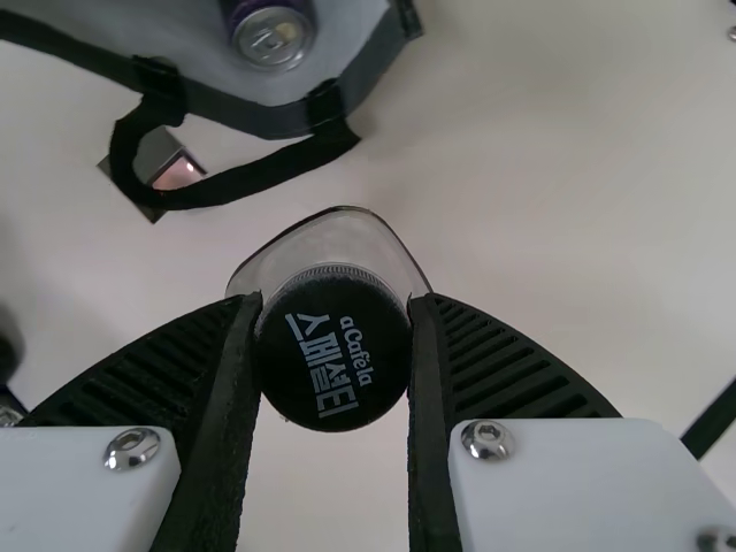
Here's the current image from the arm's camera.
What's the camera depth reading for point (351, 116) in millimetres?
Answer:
350
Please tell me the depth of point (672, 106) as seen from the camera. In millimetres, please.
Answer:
340
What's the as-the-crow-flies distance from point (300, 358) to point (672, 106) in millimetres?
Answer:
372
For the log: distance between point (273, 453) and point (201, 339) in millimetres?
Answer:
253
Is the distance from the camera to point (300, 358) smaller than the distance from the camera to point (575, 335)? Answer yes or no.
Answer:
Yes
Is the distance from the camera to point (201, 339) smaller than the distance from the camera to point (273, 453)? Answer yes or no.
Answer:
Yes
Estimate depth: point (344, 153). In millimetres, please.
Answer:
345
